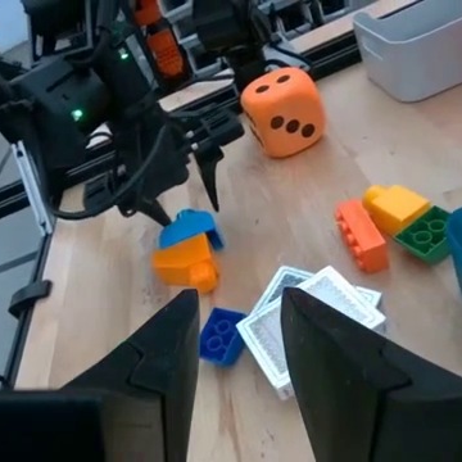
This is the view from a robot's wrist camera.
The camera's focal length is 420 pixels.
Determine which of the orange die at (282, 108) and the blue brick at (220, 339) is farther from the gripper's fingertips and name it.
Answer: The orange die
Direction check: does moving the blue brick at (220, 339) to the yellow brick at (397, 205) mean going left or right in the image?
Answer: Right
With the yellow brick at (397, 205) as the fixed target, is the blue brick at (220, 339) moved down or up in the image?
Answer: Up
